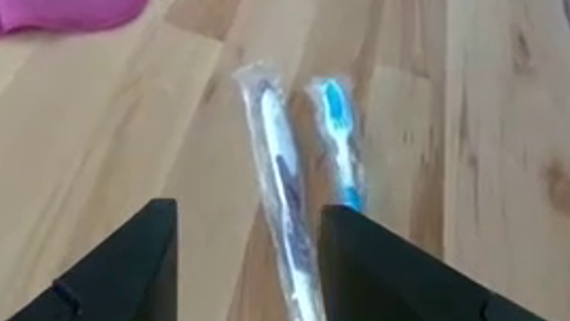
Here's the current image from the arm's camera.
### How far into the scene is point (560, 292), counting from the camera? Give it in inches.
About 13.3 in.

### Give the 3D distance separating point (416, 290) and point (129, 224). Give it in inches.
It's about 1.6 in.

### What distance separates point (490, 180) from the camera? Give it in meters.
Depth: 0.376 m.

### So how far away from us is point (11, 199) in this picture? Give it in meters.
I'd say 0.280 m.

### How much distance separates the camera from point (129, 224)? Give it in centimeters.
Somewhere near 9.6 cm.

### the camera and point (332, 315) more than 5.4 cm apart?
yes

